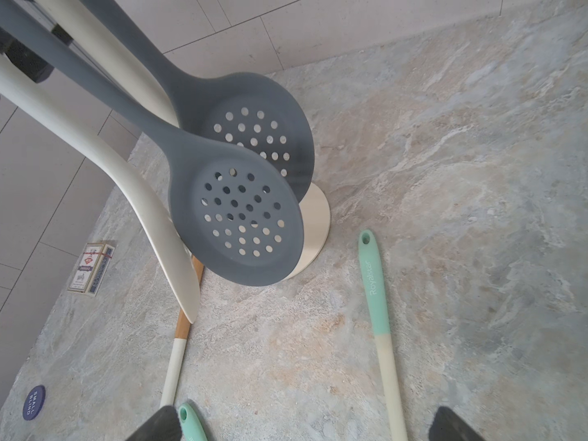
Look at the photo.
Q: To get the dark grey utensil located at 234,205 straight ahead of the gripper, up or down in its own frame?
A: up
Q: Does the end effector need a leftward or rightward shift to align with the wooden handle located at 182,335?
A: left
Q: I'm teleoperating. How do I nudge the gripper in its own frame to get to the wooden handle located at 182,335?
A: left 15.9 centimetres, down 15.4 centimetres and forward 21.8 centimetres
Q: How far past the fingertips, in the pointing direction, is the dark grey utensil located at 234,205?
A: approximately 12.7 centimetres
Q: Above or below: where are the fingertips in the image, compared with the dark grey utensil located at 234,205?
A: below
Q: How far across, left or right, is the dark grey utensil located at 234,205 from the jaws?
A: left 5.0 centimetres
